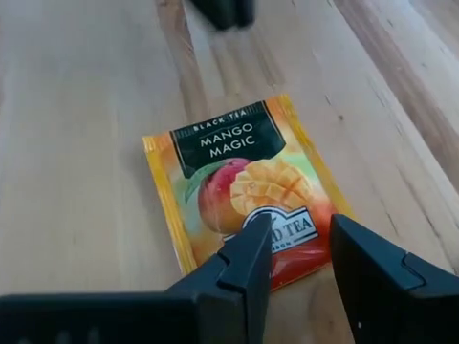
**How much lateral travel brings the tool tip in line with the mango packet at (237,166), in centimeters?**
left by 2.6

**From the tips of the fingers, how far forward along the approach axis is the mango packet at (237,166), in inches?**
0.8

